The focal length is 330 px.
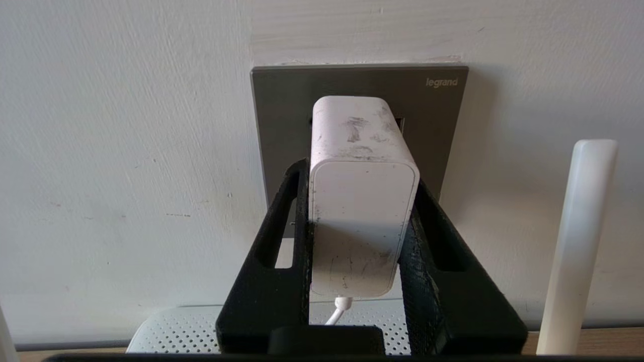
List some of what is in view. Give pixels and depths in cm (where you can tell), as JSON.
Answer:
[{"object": "white adapter", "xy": [364, 201], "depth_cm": 9.4}, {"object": "router antenna", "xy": [579, 242]}, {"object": "dark grey wall socket", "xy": [432, 116], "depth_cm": 15.1}]

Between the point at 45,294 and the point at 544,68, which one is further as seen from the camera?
the point at 45,294

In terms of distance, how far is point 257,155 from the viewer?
0.559 ft

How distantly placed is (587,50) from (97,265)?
0.294 m

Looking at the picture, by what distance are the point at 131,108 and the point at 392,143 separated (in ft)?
0.422

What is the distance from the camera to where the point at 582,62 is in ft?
0.517

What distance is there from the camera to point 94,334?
0.769 ft

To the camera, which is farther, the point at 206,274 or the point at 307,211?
the point at 206,274

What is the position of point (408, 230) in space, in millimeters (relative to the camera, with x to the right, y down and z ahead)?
(26, 13, 97)

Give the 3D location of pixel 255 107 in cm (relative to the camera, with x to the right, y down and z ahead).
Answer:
(-2.9, -3.6, 14.7)

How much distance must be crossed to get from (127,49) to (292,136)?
0.081 m

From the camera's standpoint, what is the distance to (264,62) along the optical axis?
149 mm

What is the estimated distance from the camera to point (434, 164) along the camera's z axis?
16.5cm

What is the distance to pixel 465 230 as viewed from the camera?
0.686ft

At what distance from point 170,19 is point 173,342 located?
0.188 m

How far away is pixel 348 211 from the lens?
96 mm

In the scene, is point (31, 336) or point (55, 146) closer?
point (55, 146)

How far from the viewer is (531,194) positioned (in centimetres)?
19.9
